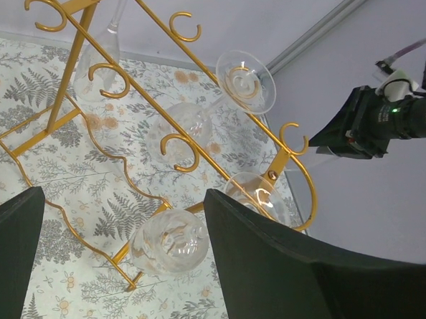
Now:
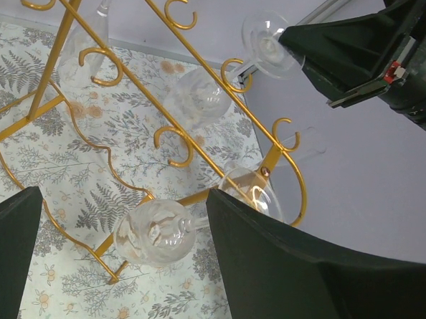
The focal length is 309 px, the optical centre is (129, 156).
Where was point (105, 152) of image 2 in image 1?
[121, 162]
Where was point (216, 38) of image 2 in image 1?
[228, 46]
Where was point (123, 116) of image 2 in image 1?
[138, 126]
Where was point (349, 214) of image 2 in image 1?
[375, 219]
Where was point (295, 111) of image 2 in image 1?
[313, 115]
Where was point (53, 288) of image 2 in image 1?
[73, 295]
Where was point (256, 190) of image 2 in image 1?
[261, 192]
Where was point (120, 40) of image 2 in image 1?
[134, 53]
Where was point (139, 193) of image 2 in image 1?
[155, 201]
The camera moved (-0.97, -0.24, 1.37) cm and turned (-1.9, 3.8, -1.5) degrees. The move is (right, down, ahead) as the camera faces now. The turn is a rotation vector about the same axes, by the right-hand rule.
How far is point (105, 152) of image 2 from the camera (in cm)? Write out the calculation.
Match in image 1: (121, 162)
Lens distortion: small
Corrected for the turn = (121, 162) rotated by (1.9, -3.8, 1.5) degrees = (100, 151)
Parallax in x = 100 - 105 = -5 px, too small to triangulate
Depth ~ 59.2 cm
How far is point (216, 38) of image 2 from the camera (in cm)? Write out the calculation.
Match in image 1: (228, 46)
Lens distortion: small
Corrected for the turn = (228, 46) rotated by (1.9, -3.8, 1.5) degrees = (210, 39)
Parallax in x = 210 - 216 = -6 px, too small to triangulate
Depth ~ 78.9 cm
